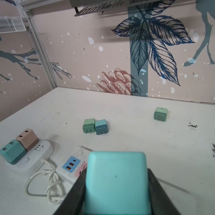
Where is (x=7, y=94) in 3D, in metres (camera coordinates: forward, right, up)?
(0.670, -0.513, 0.063)

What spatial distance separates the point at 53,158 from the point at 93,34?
0.52 meters

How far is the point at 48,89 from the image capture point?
857mm

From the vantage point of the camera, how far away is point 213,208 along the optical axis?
216mm

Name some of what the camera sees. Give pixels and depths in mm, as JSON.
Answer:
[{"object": "blue plug", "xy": [102, 127], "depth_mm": 406}]

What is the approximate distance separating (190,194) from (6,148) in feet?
1.46

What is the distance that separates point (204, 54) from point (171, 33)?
14.3cm

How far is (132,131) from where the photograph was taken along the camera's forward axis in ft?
1.33

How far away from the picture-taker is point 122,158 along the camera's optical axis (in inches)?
3.13

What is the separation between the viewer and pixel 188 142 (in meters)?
0.33

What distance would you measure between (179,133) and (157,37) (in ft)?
1.16

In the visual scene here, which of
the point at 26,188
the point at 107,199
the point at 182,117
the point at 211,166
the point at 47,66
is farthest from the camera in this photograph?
the point at 47,66

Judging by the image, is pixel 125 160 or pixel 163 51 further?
pixel 163 51

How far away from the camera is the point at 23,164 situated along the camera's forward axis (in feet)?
1.12

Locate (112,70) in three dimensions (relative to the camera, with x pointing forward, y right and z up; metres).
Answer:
(0.631, 0.029, 0.182)

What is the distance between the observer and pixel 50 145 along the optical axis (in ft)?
1.28

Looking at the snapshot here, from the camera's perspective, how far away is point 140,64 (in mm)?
548

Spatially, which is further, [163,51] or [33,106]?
[33,106]
